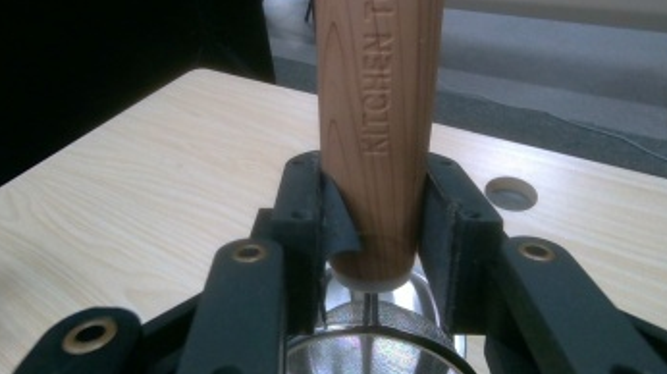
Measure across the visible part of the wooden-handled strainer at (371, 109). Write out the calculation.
True span ≈ 2.3 cm
Edge pixels: (319, 109), (432, 109)
Span in the image = 432 − 319 = 113 px
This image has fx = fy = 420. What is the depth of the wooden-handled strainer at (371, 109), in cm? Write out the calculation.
Depth = focal length × true span / span in the image = 420 × 2.3 / 113 = 8.5 cm
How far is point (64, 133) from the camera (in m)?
1.100
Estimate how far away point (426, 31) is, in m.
0.079
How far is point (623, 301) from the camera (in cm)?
32.3
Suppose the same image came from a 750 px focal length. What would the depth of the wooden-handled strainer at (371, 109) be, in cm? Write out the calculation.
Depth = focal length × true span / span in the image = 750 × 2.3 / 113 = 15.3 cm
